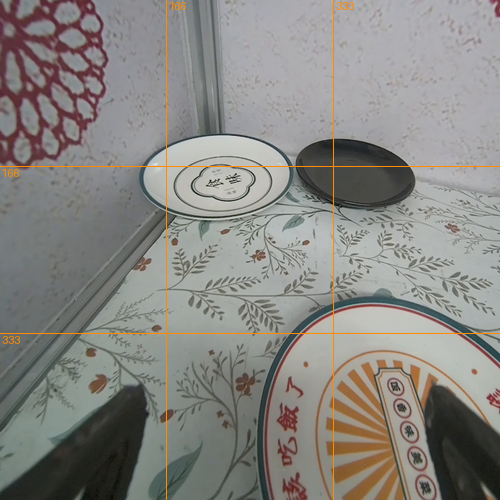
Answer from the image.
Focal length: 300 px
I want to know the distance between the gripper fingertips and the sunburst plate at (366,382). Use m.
Approx. 0.132 m.

